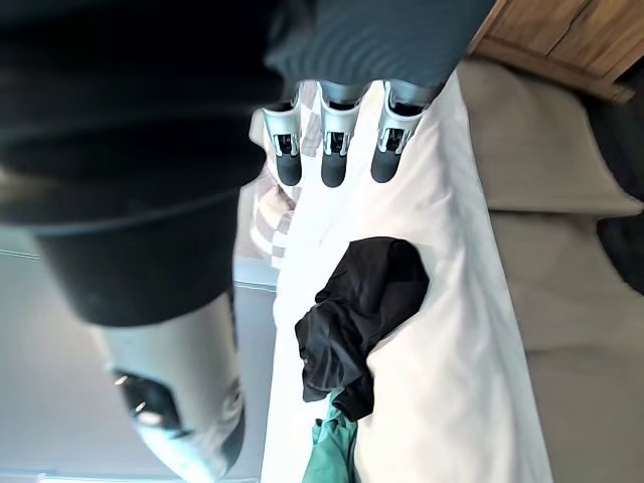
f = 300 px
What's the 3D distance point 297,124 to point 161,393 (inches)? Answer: roughly 5 in
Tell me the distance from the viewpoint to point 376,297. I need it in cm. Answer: roughly 43 cm
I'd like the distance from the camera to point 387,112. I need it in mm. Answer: roughly 125 mm
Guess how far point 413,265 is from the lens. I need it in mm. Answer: roughly 416 mm
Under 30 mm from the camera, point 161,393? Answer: no
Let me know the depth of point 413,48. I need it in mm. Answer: roughly 70 mm
